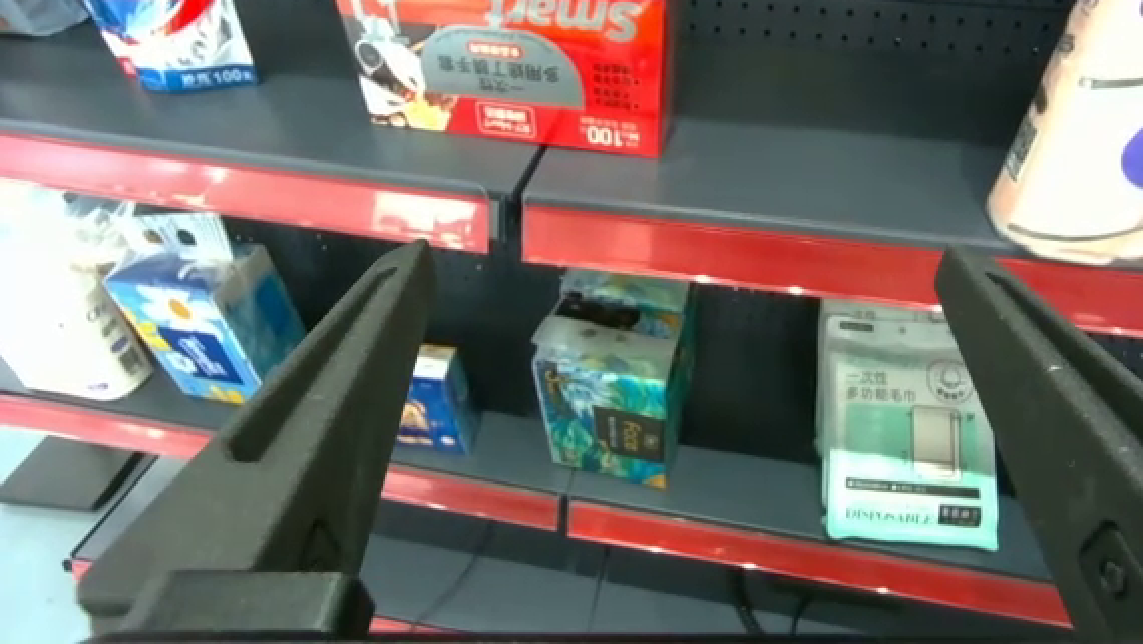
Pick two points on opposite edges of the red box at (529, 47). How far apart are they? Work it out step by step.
Physical size ≈ 22.9 cm
Edge pixels: (348, 33), (670, 58)
Size in the image = √((670 - 348)² + (58 - 33)²) = 323 px
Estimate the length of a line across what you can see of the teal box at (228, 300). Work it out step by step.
Physical size ≈ 15.4 cm
Edge pixels: (154, 353), (274, 268)
Size in the image = √((274 - 154)² + (353 - 268)²) = 147 px
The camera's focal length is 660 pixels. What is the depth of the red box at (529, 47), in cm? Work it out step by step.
Depth = focal length × physical size / size in the image = 660 × 22.9 / 323 = 46.8 cm
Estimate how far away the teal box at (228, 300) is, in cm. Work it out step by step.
Depth = focal length × physical size / size in the image = 660 × 15.4 / 147 = 69.1 cm
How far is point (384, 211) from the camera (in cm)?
46.0
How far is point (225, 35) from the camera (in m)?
0.532
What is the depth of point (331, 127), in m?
0.505
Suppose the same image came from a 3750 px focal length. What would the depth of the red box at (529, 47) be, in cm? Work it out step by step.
Depth = focal length × physical size / size in the image = 3750 × 22.9 / 323 = 265.9 cm
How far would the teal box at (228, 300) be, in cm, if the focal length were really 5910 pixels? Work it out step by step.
Depth = focal length × physical size / size in the image = 5910 × 15.4 / 147 = 619.1 cm
